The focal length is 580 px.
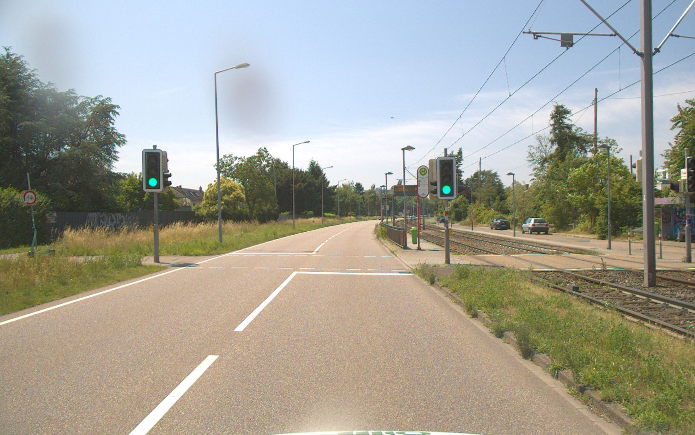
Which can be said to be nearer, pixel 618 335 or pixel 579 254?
pixel 618 335

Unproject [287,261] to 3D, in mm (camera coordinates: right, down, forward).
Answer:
(-2267, 1564, 20282)

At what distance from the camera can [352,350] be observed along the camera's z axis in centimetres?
681

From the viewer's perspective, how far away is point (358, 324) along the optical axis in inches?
331

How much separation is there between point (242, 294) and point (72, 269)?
17.5 feet

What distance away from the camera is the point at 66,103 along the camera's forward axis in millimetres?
40854

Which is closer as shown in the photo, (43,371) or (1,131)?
(43,371)

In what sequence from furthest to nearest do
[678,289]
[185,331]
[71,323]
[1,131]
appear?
[1,131] > [678,289] > [71,323] > [185,331]

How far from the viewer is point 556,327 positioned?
7.05 m

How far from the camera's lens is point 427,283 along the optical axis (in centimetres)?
1392

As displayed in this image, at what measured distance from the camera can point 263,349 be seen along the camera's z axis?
6.80 metres

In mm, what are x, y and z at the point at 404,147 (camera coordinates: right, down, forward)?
(2356, -2939, 27111)

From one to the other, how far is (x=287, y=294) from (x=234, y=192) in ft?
176

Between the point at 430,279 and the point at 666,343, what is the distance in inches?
306

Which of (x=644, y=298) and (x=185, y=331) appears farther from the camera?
(x=644, y=298)

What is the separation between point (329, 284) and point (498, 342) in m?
6.83

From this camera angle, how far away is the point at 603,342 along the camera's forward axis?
20.9 feet

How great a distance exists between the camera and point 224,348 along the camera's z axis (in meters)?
6.73

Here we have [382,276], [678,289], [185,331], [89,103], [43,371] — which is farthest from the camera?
[89,103]

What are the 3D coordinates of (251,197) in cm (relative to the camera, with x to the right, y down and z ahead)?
(-1376, -218, 7883)

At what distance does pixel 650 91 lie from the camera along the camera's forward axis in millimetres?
14367

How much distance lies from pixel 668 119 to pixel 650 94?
20.6 m

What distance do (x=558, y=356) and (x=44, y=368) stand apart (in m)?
5.19
